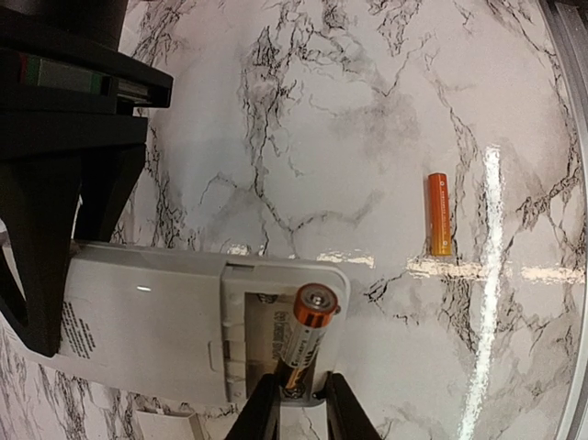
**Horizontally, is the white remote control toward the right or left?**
left

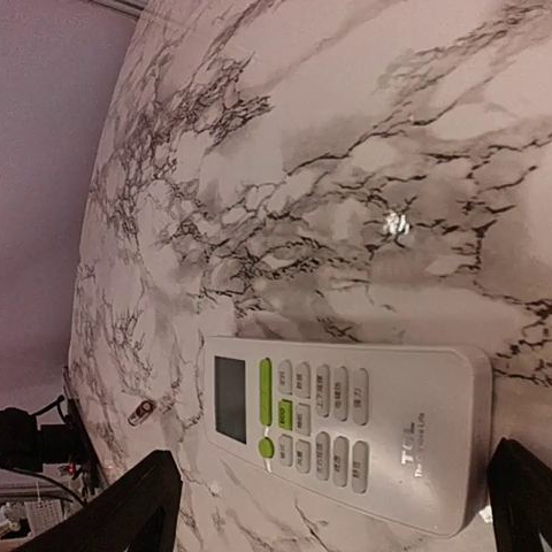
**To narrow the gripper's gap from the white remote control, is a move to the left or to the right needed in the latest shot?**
right

